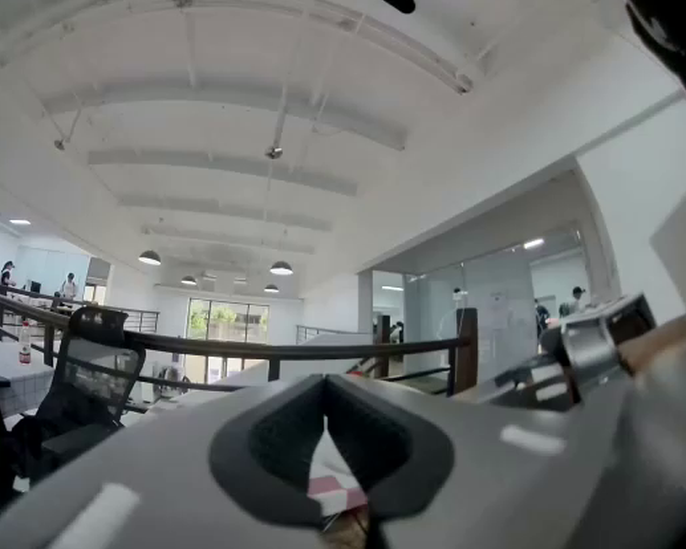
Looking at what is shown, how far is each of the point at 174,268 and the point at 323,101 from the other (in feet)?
18.56

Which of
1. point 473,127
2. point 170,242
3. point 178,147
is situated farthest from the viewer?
point 170,242

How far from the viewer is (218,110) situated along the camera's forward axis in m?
1.82

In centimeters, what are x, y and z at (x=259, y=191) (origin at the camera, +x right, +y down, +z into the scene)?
(-154.1, -157.4, 340.2)

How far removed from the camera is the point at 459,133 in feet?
5.50

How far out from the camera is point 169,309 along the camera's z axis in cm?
429.1

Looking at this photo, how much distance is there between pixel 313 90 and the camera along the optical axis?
68.15 inches

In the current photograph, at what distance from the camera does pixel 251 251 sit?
16.424ft

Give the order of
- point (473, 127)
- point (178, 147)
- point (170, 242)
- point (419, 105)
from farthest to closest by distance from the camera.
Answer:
point (170, 242) → point (178, 147) → point (419, 105) → point (473, 127)

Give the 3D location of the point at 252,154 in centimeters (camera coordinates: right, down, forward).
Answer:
(-136.1, -188.8, 265.3)

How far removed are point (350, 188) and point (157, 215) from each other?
167.06 inches

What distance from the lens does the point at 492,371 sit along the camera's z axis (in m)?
2.88

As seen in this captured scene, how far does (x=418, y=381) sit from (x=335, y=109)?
4.62 m

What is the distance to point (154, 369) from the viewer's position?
3.66 meters

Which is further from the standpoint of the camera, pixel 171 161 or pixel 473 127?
pixel 171 161

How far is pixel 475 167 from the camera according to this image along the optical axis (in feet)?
5.08

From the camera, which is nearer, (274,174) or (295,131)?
(295,131)

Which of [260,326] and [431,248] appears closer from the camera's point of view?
[431,248]

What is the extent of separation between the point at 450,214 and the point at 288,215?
329.5 centimetres

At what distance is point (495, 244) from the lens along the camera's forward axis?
9.814 feet

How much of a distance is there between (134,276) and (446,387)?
6482mm

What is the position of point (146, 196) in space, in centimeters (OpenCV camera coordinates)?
(-397.1, -163.7, 284.1)

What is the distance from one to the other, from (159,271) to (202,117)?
4.61 m
